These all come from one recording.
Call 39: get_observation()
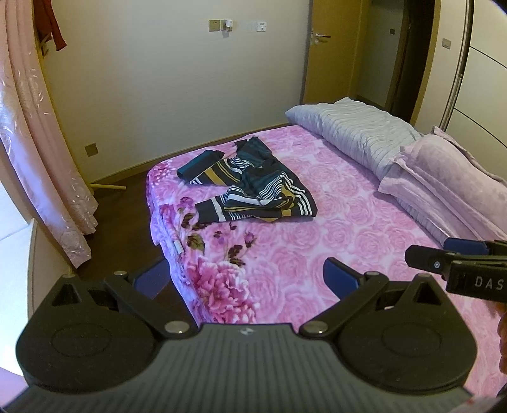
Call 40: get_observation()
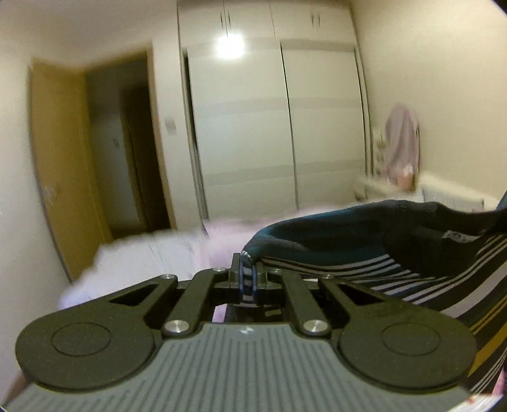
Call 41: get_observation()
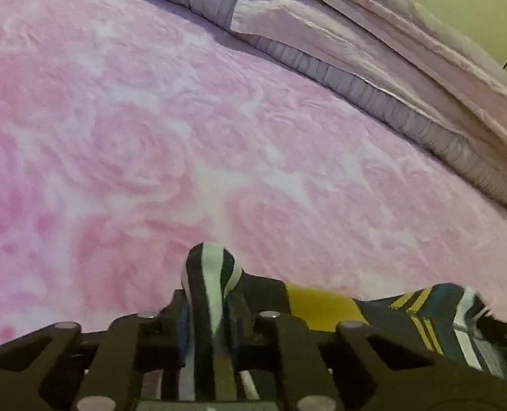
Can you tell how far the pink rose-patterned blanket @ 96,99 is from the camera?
29.2 centimeters
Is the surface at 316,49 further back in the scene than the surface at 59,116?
yes
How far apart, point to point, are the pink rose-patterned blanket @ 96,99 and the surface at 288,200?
18.8 centimeters
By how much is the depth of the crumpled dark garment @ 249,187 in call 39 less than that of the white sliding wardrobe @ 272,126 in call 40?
124.3 centimeters
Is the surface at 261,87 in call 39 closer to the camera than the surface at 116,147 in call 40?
yes
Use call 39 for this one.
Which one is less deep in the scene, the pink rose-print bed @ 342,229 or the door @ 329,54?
the pink rose-print bed
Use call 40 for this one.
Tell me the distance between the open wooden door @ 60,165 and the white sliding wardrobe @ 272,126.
182.1 centimeters
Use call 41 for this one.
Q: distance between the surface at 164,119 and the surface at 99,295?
20.0 centimeters
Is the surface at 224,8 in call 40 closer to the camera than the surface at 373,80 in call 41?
no
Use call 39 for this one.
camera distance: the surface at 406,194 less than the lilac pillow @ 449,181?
no
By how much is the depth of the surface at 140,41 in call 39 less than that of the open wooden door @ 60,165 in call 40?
27.8 centimeters
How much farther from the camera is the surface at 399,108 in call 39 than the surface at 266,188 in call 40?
46.6 centimeters
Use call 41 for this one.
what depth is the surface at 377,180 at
46.9 centimeters
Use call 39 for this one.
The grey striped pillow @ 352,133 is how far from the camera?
93.5 centimeters
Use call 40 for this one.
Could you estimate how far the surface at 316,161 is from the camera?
211.1 centimeters
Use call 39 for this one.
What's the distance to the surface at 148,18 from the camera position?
102.4 centimeters
